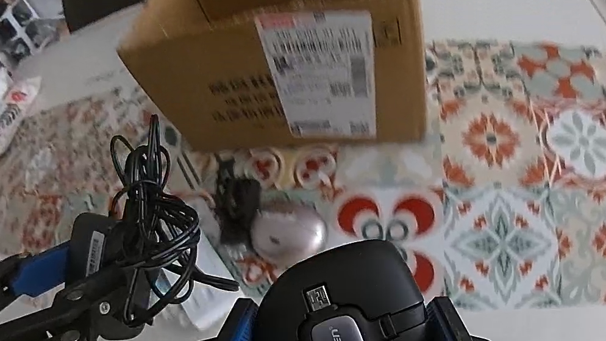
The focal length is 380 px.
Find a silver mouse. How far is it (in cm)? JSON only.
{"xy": [287, 232], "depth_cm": 27.3}
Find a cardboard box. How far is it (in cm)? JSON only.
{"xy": [192, 48], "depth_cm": 23.2}
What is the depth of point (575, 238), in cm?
25.3
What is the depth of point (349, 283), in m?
0.10
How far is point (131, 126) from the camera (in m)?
0.43
